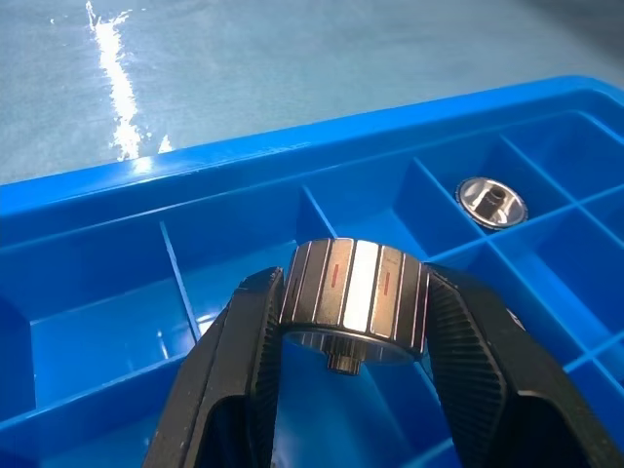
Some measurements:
Input: I'd like the distance from the camera to the surface at (387, 317). Use cm.
Output: Roughly 8.3 cm.
Input: How much distance separates the camera from the surface at (411, 169)? Use cm.
Output: Close to 16.4 cm.
Input: Of the surface at (255, 140) and the surface at (497, 201), is the latter farther from the camera?
Output: yes
Input: What is the depth value of the surface at (218, 34)? Use cm.
Output: Its depth is about 28.7 cm.
Input: What's the length of the vector from the surface at (387, 317) to the surface at (411, 169)? Use cm.
Output: My estimate is 9.7 cm.
